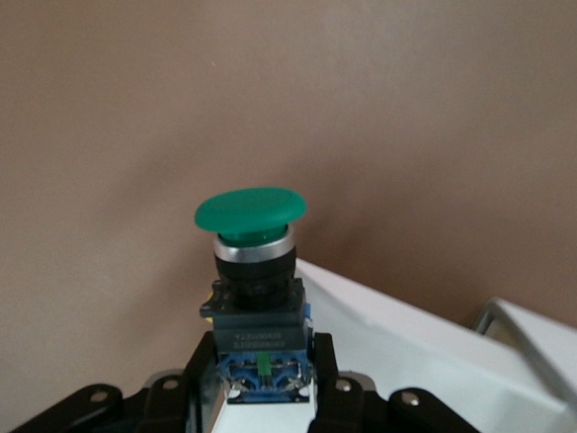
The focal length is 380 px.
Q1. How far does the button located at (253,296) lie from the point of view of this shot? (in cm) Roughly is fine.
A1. It's 13 cm away.

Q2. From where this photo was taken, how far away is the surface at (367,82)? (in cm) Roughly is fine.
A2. It's roughly 32 cm from the lens.

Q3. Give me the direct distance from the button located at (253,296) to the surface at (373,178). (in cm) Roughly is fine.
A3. About 23 cm apart.

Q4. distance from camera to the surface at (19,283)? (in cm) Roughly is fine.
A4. Somewhere near 42 cm.

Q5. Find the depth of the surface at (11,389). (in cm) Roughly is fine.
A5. It's about 46 cm away.

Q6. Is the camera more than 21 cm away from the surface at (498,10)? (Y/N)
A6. Y

